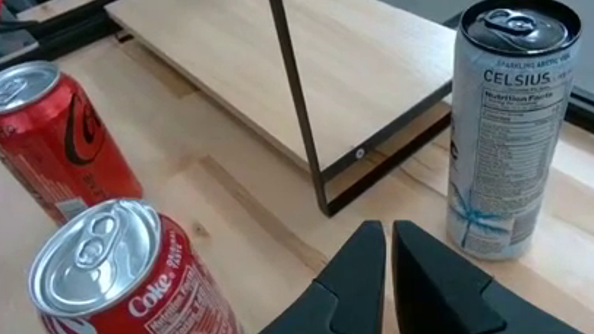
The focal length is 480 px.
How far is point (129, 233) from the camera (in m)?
0.196
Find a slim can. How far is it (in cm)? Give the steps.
Position in the image: (520, 28)
Endpoints: (452, 118), (557, 135)
Size in the image = √((557 - 452)² + (135 - 118)²) = 106 px
Physical size ≈ 5.2 cm
Distance = focal length · physical size / size in the image = 480 · 5.2 / 106 = 23.5 cm
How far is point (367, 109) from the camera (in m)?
0.363
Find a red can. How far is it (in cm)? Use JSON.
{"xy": [41, 131], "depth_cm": 28.8}
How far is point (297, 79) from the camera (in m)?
0.266
